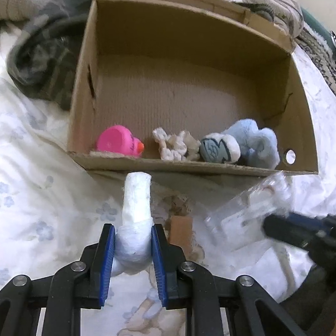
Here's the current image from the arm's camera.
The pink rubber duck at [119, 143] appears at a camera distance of 19.2 cm.
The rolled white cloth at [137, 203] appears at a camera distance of 12.0 cm.
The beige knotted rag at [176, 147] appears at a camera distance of 21.9 cm.
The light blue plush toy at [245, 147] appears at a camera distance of 21.7 cm.
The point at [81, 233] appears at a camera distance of 17.9 cm.
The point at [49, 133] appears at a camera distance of 20.3 cm.
